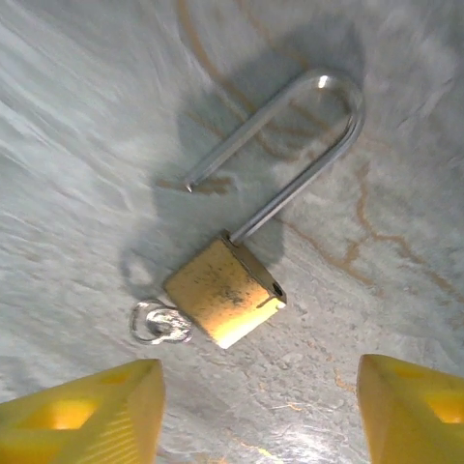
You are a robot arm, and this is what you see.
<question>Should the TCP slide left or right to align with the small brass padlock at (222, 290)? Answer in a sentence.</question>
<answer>The answer is left.</answer>
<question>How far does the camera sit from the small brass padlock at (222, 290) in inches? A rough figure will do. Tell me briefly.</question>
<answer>Approximately 4 in.</answer>
